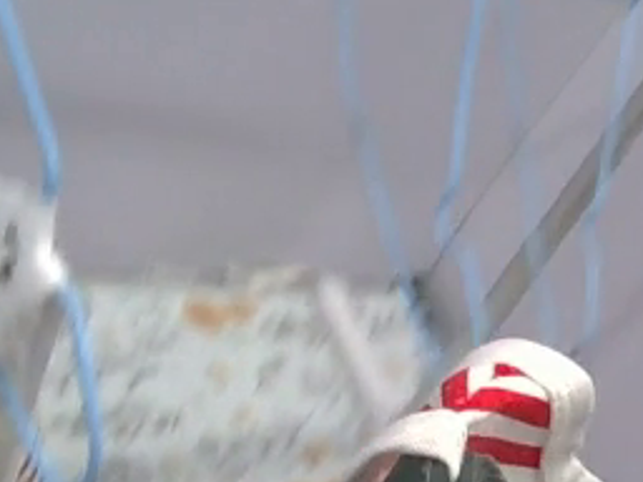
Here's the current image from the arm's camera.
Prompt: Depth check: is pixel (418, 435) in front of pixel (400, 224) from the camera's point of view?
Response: Yes

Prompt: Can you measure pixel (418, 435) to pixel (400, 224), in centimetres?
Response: About 90.3 cm

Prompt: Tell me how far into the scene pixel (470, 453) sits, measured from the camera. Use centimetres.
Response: About 13.5 cm

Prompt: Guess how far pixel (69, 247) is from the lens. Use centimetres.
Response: About 86.9 cm

